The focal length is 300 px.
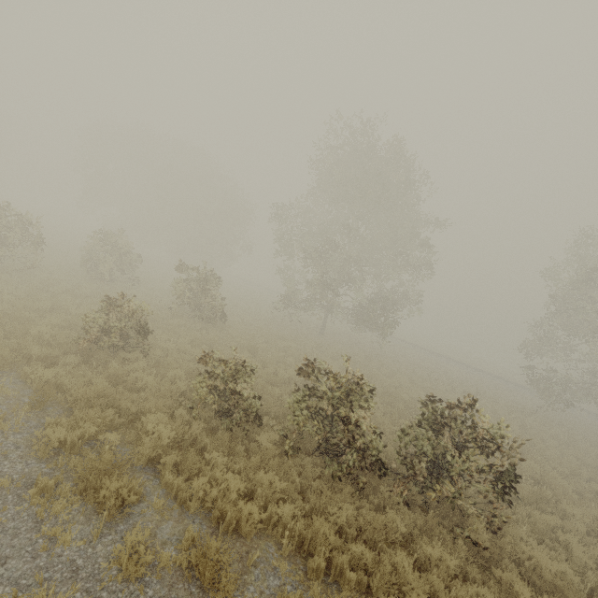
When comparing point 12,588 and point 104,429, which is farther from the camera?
point 104,429

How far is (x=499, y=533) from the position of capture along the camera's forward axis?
7160mm

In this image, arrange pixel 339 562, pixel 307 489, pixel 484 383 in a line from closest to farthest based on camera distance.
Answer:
pixel 339 562 < pixel 307 489 < pixel 484 383

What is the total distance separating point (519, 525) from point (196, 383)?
9.56 m

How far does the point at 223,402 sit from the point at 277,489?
105 inches

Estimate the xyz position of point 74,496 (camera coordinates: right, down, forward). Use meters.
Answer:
(-3.70, 3.25, 4.92)

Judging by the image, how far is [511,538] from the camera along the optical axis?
22.7 feet

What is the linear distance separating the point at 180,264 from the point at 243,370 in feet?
34.7

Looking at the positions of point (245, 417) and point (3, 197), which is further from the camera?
point (3, 197)

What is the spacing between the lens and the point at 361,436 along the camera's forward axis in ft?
24.7

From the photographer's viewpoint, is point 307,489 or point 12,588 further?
point 307,489

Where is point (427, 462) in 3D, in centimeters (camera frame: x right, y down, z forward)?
(333, 423, 776)

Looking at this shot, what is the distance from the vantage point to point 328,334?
88.2ft

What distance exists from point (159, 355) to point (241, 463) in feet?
21.6

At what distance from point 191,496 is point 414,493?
18.5 feet

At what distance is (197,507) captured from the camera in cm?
536

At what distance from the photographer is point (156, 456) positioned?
20.6 ft

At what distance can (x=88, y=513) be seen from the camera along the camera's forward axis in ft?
15.5

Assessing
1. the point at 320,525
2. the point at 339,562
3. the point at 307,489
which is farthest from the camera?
the point at 307,489

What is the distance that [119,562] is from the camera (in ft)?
13.7

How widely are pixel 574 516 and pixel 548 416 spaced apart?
59.9ft
